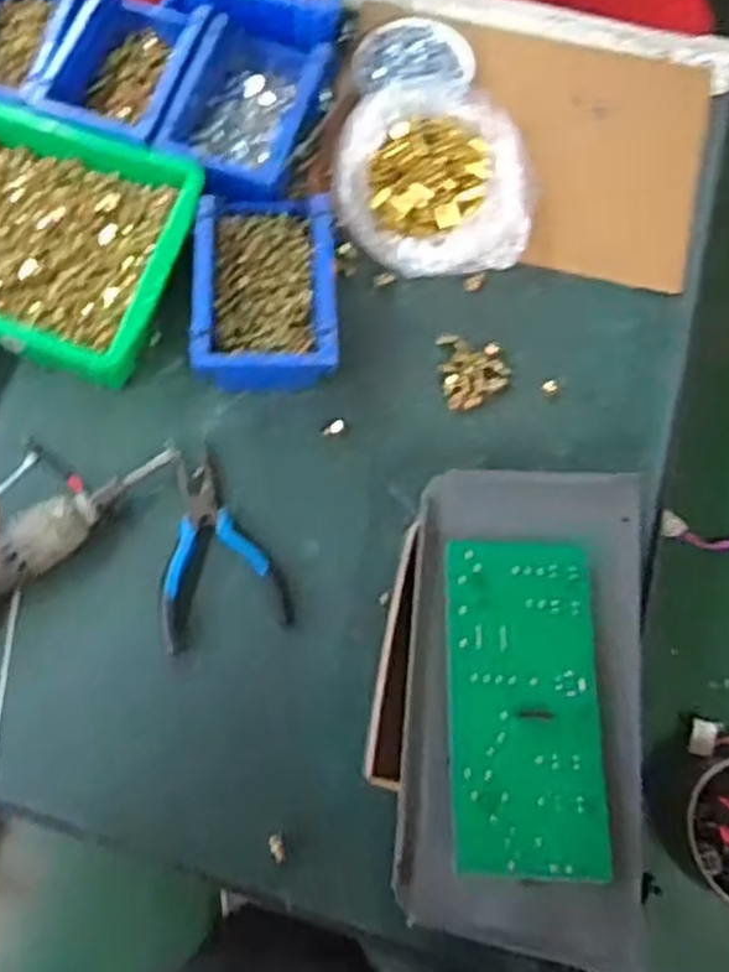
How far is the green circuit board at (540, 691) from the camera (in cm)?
52.4
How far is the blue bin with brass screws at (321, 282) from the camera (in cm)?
64.9
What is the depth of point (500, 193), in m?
0.675
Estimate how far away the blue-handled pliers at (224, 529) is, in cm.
61.1
